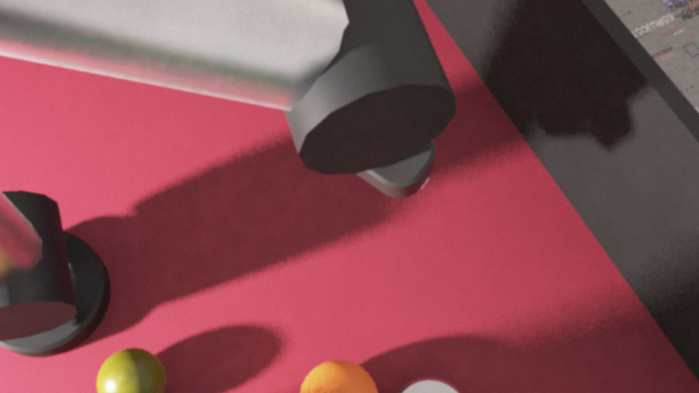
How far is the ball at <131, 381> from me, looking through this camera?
Roughly 63.2 centimetres.
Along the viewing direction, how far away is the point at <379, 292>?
Roughly 75.4 centimetres.
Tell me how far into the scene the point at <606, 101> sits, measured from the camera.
Roughly 67.9 centimetres.
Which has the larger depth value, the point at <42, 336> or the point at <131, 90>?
The point at <131, 90>.
